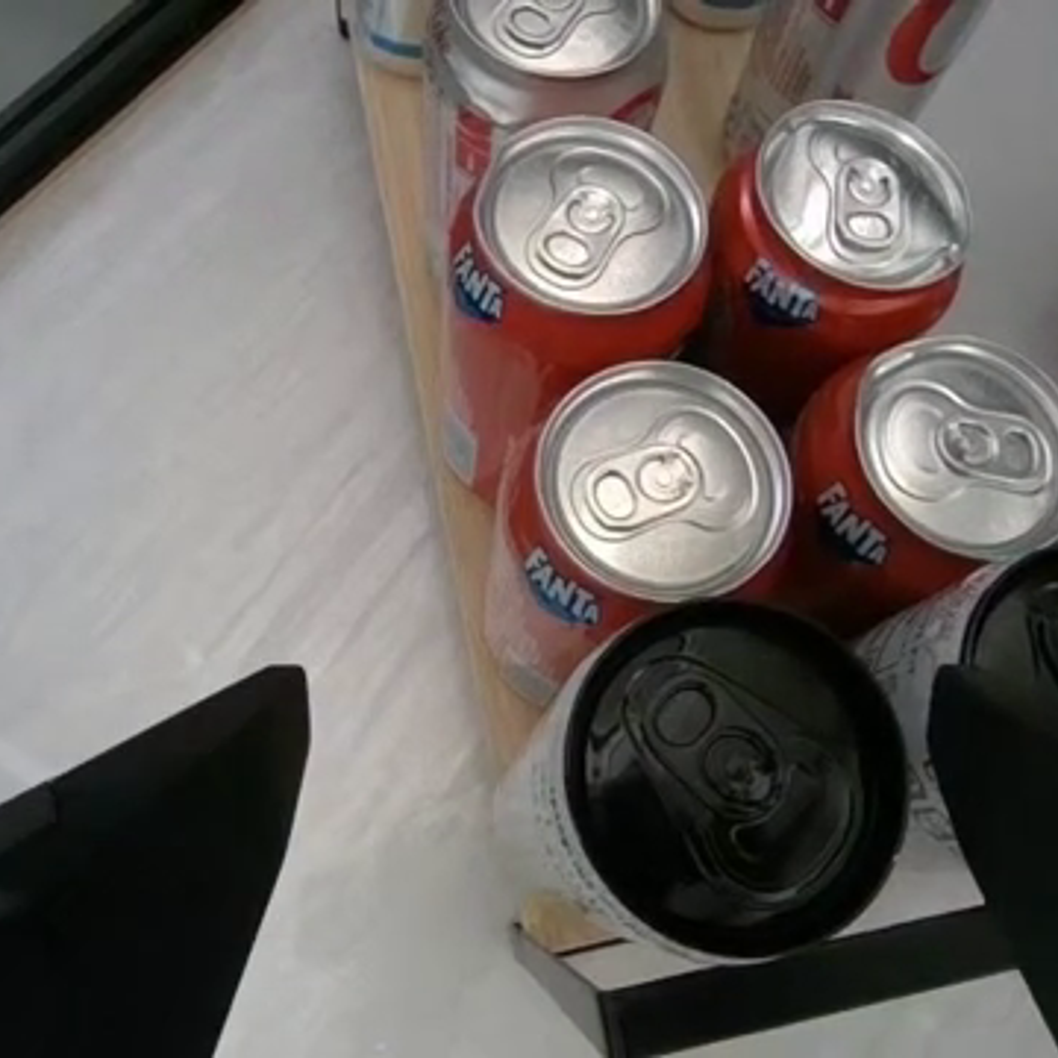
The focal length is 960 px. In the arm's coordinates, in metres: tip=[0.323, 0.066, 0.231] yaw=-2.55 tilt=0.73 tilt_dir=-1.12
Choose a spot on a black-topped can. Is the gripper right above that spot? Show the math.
Black-topped can: at (700, 797)
Spot straight below the gripper: (559, 754)
Gap right in the image ≈ 0.022 m
Gap up in the image ≈ -0.006 m
Image right, in the arm's axes = (cos(yaw), sin(yaw)) = (cos(-2.55), sin(-2.55)) = (-0.830, -0.558)
Image up, in the arm's axes = (-sin(yaw), cos(yaw)) = (0.558, -0.830)
Move = gap right × image right + gap up × image up = 0.022 × (-0.830, -0.558) + (-0.006) × (0.558, -0.830) = (-0.022, -0.007) m
Target = tip + move = (0.323, 0.066) + (-0.022, -0.007) = (0.301, 0.059) m
Length of the move = √((-0.022)² + (-0.007)²) = 0.023 m
Lined up (within 0.02 m)? 0.023 ≥ 0.02, so no
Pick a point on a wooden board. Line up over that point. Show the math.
Wooden board: at (706, 54)
Spot straight below the gripper: (559, 754)
Gap right in the image ≈ 0.090 m
Gap up in the image ≈ 0.309 m
Image right, in the arm's axes = (cos(yaw), sin(yaw)) = (cos(-2.55), sin(-2.55)) = (-0.830, -0.558)
Image up, in the arm's axes = (-sin(yaw), cos(yaw)) = (0.558, -0.830)
Move = gap right × image right + gap up × image up = 0.090 × (-0.830, -0.558) + 0.309 × (0.558, -0.830) = (0.098, -0.307) m
Target = tip + move = (0.323, 0.066) + (0.098, -0.307) = (0.421, -0.241) m
Length of the move = √(0.098² + (-0.307)²) = 0.322 m
Already lined up (within 0.02 m)? 0.322 ≥ 0.02, so no
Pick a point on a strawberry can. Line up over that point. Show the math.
Strawberry can: at (642, 512)
Spot straight below the gripper: (559, 754)
Gap right in the image ≈ 0.023 m
Gap up in the image ≈ 0.053 m
Image right, in the arm's axes = (cos(yaw), sin(yaw)) = (cos(-2.55), sin(-2.55)) = (-0.830, -0.558)
Image up, in the arm's axes = (-sin(yaw), cos(yaw)) = (0.558, -0.830)
Move = gap right × image right + gap up × image up = 0.023 × (-0.830, -0.558) + 0.053 × (0.558, -0.830) = (0.010, -0.057) m
Target = tip + move = (0.323, 0.066) + (0.010, -0.057) = (0.333, 0.009) m
Length of the move = √(0.010² + (-0.057)²) = 0.058 m
Already lined up (within 0.02 m)? 0.058 ≥ 0.02, so no
